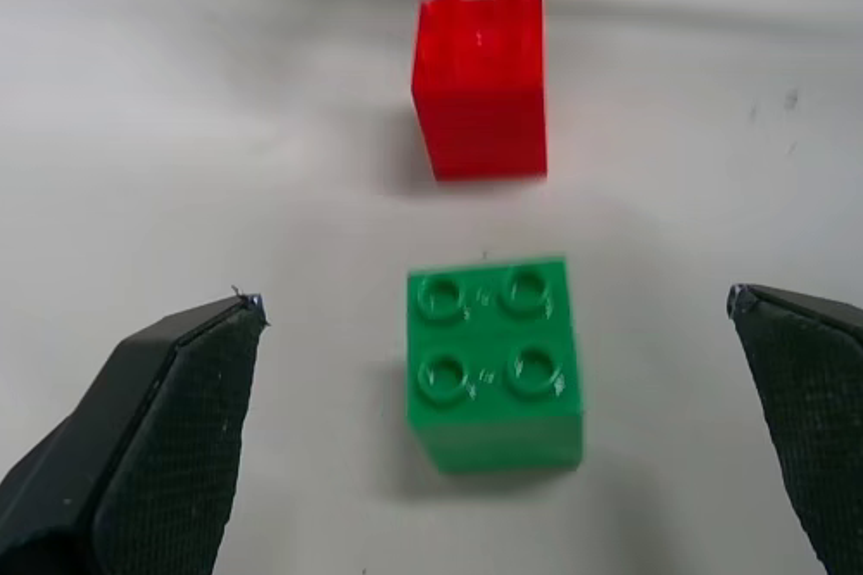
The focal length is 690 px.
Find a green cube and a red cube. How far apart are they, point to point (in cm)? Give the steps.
Green cube: pixel (494, 373), depth: about 11.3 cm
Red cube: pixel (478, 87), depth: about 14.5 cm
Difference in the image plane: about 5.7 cm
Depth difference = 14.5 - 11.3 = 3.2 cm
Straight-line distance = sqrt(difference in the image plane^2 + depth difference^2) = sqrt(5.7^2 + 3.2^2) = 6.5 cm
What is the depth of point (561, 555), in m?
0.13
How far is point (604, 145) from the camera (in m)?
0.17
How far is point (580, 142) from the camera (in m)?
0.17
